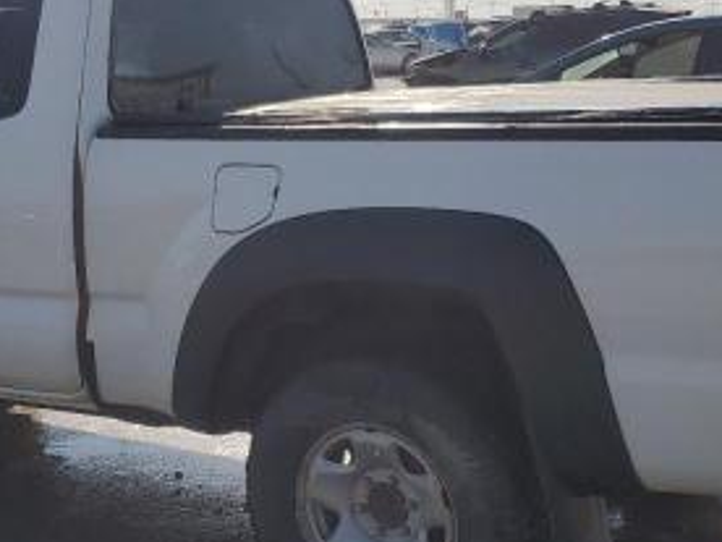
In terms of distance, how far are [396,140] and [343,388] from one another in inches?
27.8

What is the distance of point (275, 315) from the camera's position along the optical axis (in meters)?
3.70

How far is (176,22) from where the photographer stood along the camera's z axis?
4393mm

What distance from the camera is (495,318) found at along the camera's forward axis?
3.27 m

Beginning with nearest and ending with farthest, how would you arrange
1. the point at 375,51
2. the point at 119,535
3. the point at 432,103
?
the point at 432,103 < the point at 119,535 < the point at 375,51

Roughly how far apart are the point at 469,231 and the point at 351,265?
13.1 inches

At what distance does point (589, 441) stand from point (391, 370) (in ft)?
1.94

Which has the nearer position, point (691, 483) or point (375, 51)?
point (691, 483)

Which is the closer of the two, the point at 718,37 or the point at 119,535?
the point at 119,535

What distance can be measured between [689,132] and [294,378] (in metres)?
1.34

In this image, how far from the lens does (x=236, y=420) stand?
3946 millimetres

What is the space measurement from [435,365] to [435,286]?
0.34m

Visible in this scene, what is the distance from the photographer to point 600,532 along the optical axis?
3631mm

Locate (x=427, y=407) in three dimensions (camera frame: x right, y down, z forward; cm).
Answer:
(18, 36, 349)

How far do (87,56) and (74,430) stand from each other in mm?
2468

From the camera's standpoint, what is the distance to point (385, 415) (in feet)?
11.6

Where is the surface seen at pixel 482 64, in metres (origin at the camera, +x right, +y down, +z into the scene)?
(1.41, -2.42, 15.46)

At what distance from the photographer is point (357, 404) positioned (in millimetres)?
3585

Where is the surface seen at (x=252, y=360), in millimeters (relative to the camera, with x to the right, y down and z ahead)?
(-318, 259, 3803)

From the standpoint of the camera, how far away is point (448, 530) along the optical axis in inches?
140

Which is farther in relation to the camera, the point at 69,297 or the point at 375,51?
the point at 375,51

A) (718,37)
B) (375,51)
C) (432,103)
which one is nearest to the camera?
(432,103)

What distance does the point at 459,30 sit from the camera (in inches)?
1622
